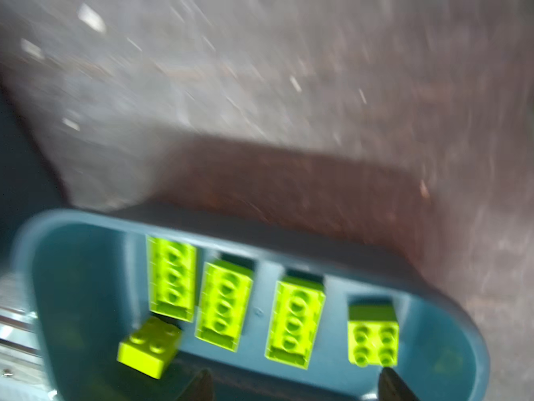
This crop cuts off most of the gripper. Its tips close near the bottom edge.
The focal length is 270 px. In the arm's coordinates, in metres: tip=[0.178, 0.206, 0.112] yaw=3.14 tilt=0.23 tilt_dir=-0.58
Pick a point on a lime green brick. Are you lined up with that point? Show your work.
Lime green brick: pixel (300, 297)
Going straight down, the gripper lands at: (316, 259)
Gap right in the picture ~ -0.009 m
Gap up in the picture ~ -0.020 m
Picture right, in the arm's axes = (cos(yaw), sin(yaw)) = (cos(3.14), sin(3.14)) = (-1.000, 0.002)
Picture up, in the arm's axes = (-sin(yaw), cos(yaw)) = (-0.002, -1.000)
Move = gap right * picture right + gap up * picture up = -0.009 * (-1.000, 0.002) + (-0.020) * (-0.002, -1.000) = (0.009, 0.020) m
Goal = tip + move = (0.178, 0.206) + (0.009, 0.020) = (0.187, 0.226) m
Distance to move = sqrt(0.009**2 + 0.020**2) = 0.022 m
Lined up (within 0.02 m)? 0.022 >= 0.02, so no
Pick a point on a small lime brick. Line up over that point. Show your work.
Small lime brick: pixel (372, 325)
Going straight down, the gripper lands at: (316, 259)
Gap right in the picture ~ 0.039 m
Gap up in the picture ~ -0.034 m
Picture right, in the arm's axes = (cos(yaw), sin(yaw)) = (cos(3.14), sin(3.14)) = (-1.000, 0.002)
Picture up, in the arm's axes = (-sin(yaw), cos(yaw)) = (-0.002, -1.000)
Move = gap right * picture right + gap up * picture up = 0.039 * (-1.000, 0.002) + (-0.034) * (-0.002, -1.000) = (-0.039, 0.034) m
Goal = tip + move = (0.178, 0.206) + (-0.039, 0.034) = (0.139, 0.240) m
Distance to move = sqrt((-0.039)**2 + 0.034**2) = 0.052 m
Already lined up (within 0.02 m)? 0.052 >= 0.02, so no
